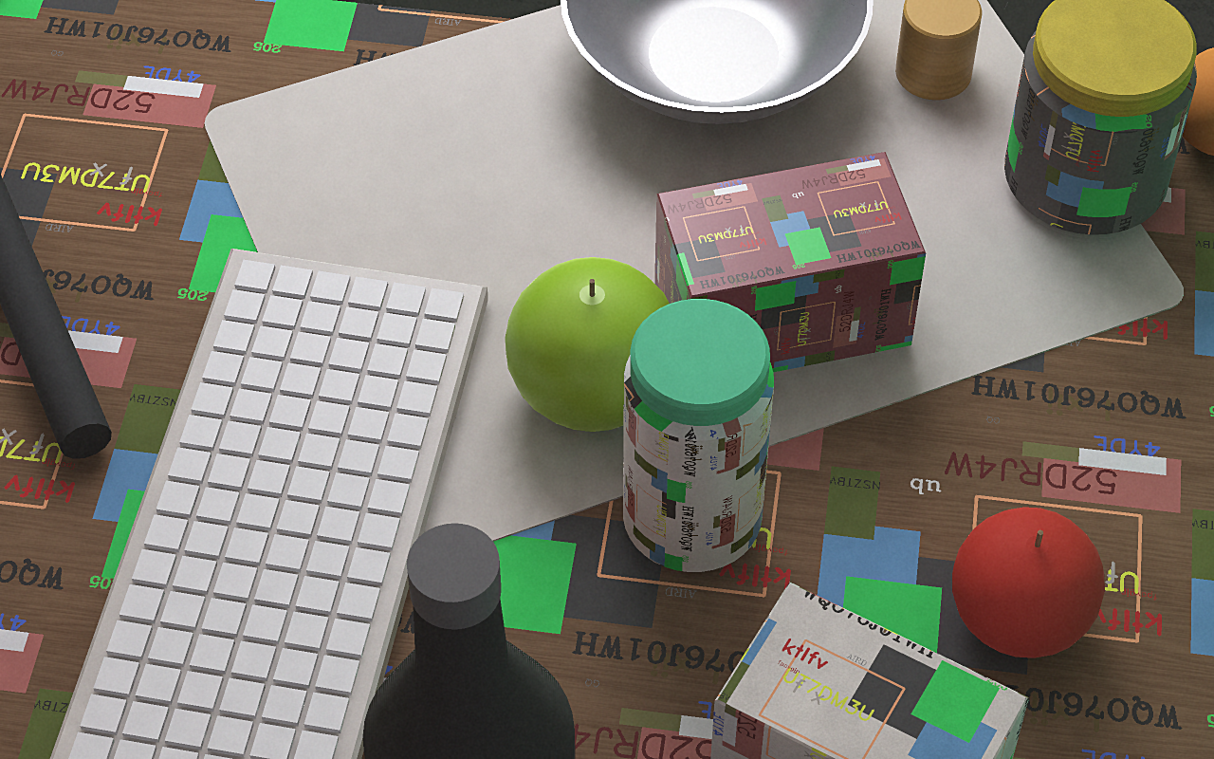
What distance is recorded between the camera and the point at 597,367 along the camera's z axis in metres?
1.17

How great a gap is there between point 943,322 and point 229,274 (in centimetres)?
35.1

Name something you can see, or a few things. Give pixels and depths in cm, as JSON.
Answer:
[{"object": "jar", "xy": [1100, 113], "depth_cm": 122.5}, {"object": "box", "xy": [800, 256], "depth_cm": 119.7}]

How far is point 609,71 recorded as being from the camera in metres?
1.33

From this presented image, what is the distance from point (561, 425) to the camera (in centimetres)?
123.0

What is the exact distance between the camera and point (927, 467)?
47.92 inches

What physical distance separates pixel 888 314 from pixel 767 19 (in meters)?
0.23

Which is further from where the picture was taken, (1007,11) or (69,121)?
(1007,11)

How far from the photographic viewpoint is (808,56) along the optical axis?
135.7 cm

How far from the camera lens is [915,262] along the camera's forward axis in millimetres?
1203

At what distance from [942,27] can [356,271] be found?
325 millimetres

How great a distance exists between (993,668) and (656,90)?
0.37 metres

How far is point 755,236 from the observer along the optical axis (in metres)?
1.20

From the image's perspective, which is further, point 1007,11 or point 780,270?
point 1007,11

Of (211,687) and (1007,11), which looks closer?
(211,687)

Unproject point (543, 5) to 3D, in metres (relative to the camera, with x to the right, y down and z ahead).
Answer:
(-0.063, -0.374, 2.575)

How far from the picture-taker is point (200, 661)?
1.14 metres

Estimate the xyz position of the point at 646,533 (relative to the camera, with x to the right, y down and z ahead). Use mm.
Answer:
(18, 70, 1164)
